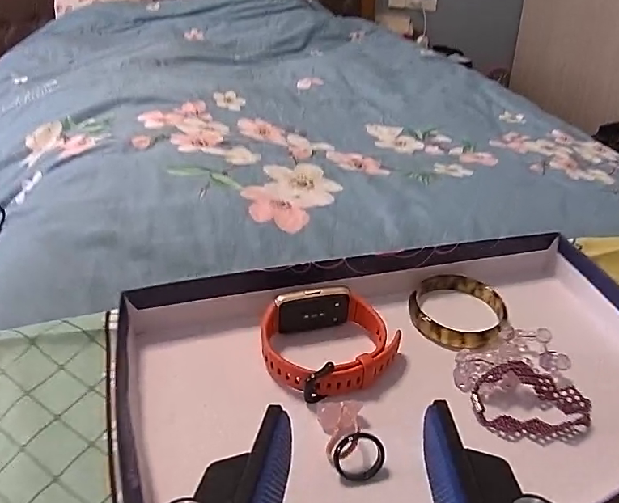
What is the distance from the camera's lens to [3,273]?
0.406 m

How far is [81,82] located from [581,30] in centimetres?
209.0

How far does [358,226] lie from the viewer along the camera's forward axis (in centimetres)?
51.5

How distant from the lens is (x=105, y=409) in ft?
0.745

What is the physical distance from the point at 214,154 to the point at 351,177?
0.171 m

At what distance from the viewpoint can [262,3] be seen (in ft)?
5.545

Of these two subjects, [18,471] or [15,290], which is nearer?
[18,471]

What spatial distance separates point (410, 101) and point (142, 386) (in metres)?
0.930

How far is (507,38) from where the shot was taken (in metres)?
2.387

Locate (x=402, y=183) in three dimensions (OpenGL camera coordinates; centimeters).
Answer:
(11.8, 8.9, -62.9)

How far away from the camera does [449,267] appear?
0.314 m

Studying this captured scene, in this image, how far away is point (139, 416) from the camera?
0.222 metres

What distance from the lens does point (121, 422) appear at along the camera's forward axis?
0.616 ft

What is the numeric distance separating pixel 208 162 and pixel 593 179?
0.615 m

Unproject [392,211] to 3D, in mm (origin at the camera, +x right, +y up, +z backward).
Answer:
(92, 45, -547)

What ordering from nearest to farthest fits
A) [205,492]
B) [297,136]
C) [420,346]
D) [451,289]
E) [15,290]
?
1. [205,492]
2. [420,346]
3. [451,289]
4. [15,290]
5. [297,136]

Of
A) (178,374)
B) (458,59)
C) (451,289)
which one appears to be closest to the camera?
(178,374)

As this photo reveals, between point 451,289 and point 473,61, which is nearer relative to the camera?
point 451,289

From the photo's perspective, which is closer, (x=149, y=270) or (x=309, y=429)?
(x=309, y=429)

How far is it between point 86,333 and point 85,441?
0.074 metres

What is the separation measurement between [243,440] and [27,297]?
0.282m

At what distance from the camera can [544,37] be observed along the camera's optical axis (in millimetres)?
2167

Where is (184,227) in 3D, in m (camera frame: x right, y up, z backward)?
(-0.122, 0.024, -0.477)
